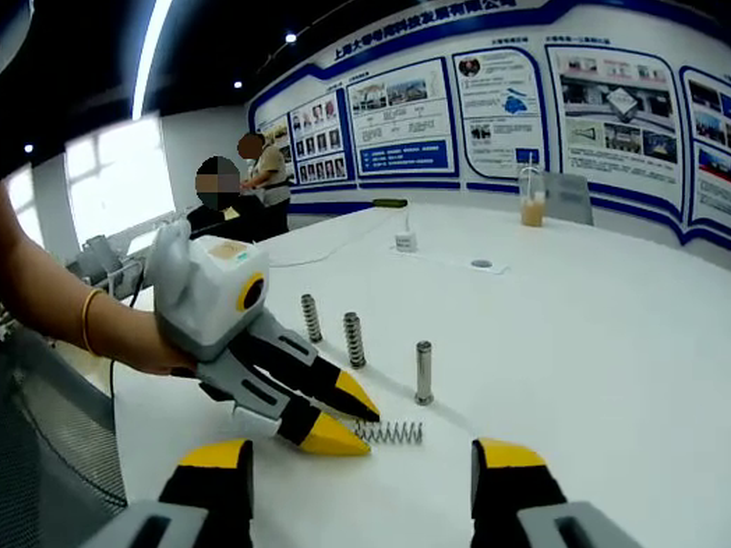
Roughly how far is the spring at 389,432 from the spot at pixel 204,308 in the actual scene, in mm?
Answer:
approximately 155 millimetres
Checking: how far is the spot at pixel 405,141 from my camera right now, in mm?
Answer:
approximately 2491 millimetres
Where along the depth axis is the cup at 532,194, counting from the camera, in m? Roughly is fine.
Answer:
approximately 0.73 metres
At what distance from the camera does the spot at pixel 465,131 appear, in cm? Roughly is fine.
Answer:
approximately 205 centimetres
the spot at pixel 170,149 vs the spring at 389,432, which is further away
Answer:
the spot at pixel 170,149
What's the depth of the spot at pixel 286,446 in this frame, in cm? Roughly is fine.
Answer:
approximately 19 centimetres
